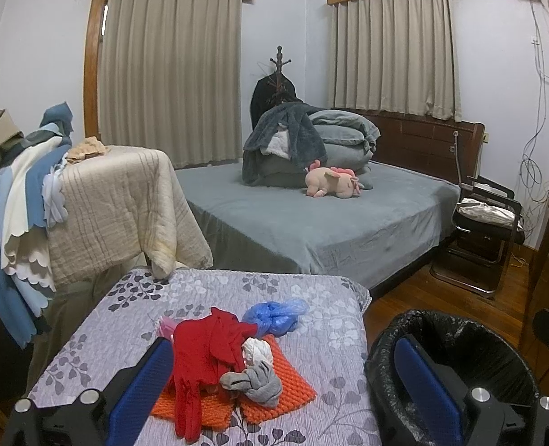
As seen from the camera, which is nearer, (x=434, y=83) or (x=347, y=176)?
(x=347, y=176)

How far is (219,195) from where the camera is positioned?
148.7 centimetres

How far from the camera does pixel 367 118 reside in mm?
2649

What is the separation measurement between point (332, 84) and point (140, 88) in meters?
2.051

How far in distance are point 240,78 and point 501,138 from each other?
2.646 meters

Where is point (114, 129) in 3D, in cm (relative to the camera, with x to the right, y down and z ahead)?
(-143.9, -89.1, 208.1)

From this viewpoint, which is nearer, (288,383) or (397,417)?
(397,417)

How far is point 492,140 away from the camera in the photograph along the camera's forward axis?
1743 mm

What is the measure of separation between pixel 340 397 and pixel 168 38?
2.890 m

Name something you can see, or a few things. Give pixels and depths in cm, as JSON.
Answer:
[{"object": "bench", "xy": [293, 442], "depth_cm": 26.4}]

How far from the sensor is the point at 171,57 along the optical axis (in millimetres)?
2154

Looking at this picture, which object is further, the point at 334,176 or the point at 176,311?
the point at 334,176

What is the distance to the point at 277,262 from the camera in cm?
90.8

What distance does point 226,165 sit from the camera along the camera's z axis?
2374 mm

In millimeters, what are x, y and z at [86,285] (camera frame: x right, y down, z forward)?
(-1206, 352, 1418)

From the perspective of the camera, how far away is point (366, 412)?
29.7cm

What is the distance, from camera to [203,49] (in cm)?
231.2

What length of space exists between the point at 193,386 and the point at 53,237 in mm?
507
